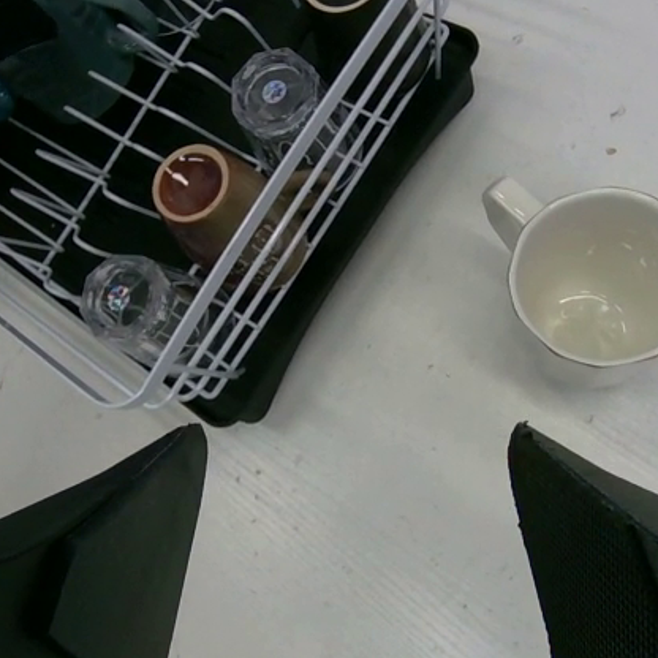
1. If a marble started at the brown cup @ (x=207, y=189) and rolled straight toward the right edge of the photo, would it cross the photo's centre line?
1) no
2) yes
2
2. Suppose the cream mug is rotated so it points at the brown cup. Does it then point left or right in the camera's view?
1) right
2) left
2
3. Poking the cream mug so it moves away from the image's vertical centre line: right or left side?
1) right
2) left
2
